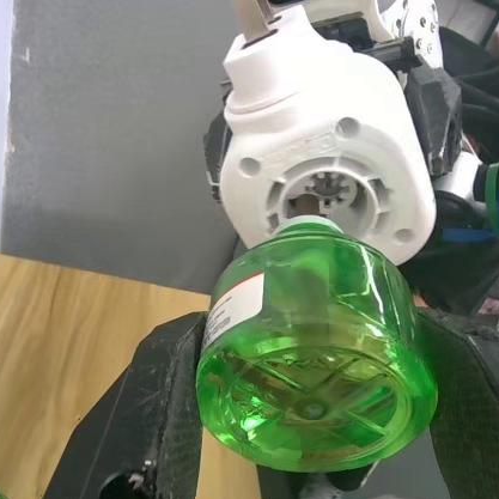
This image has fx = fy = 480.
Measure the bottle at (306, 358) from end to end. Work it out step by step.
Real size: about 4.8 cm
Edge pixels: (273, 237), (337, 469)
Apparent size = sqrt((337 - 273)^2 + (469 - 237)^2) = 241 px
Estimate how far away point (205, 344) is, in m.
0.09
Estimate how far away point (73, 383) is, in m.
0.42
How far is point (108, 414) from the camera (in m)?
0.07
